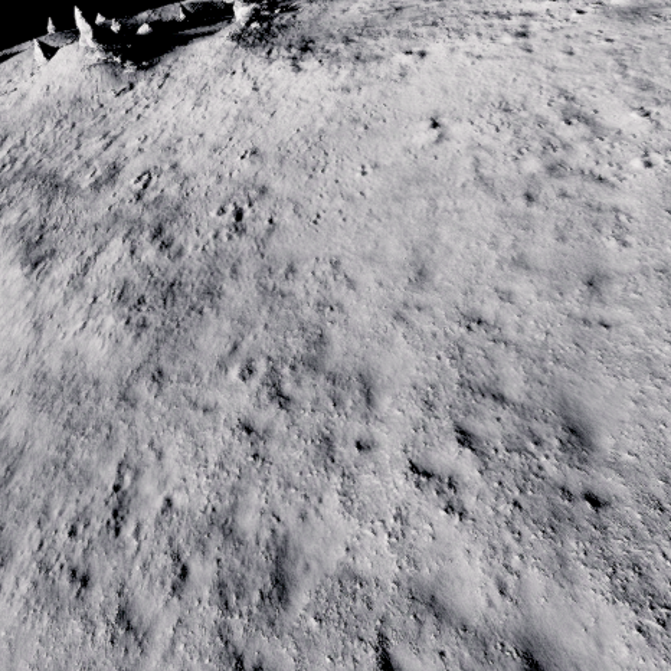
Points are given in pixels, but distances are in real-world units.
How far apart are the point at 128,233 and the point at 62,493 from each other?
11.8 meters

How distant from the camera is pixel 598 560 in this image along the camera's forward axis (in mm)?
6623

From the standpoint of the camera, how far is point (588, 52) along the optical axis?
18028mm

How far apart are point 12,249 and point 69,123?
18742mm

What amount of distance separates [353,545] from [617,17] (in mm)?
22759

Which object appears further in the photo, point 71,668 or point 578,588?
point 71,668

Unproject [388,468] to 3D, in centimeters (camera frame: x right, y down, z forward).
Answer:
(100, 255, 866)

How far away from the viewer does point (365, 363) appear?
10789 mm

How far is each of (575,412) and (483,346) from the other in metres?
2.42

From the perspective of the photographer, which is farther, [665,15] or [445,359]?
[665,15]

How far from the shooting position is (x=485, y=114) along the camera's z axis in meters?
17.5

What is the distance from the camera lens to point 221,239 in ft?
54.6

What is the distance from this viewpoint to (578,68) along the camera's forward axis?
1752 cm

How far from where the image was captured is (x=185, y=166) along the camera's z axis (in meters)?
22.4

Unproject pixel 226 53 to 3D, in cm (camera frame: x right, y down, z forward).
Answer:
(-830, -2146, 3611)

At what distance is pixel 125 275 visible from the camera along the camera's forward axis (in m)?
16.8

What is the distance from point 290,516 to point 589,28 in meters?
22.3

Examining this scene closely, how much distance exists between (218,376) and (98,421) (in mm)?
3316

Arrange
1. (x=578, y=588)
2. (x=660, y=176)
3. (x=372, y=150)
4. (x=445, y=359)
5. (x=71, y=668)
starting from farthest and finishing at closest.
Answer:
1. (x=372, y=150)
2. (x=660, y=176)
3. (x=445, y=359)
4. (x=71, y=668)
5. (x=578, y=588)

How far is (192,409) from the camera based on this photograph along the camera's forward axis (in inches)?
442

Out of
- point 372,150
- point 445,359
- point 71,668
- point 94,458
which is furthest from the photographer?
point 372,150

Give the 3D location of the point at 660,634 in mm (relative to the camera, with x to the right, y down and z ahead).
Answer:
(4218, 3890, 5811)

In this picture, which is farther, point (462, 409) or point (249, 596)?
point (462, 409)
